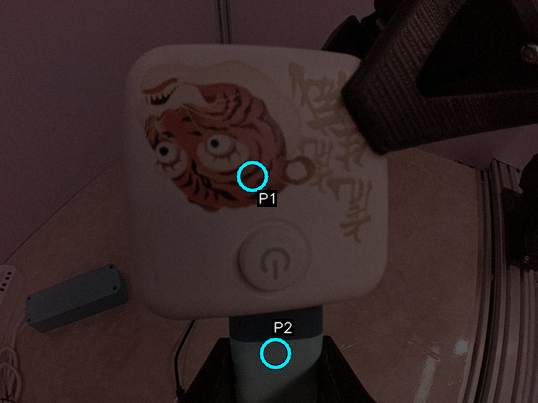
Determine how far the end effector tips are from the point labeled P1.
approximately 6.8 centimeters

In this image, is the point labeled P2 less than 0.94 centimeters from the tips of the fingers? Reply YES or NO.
NO

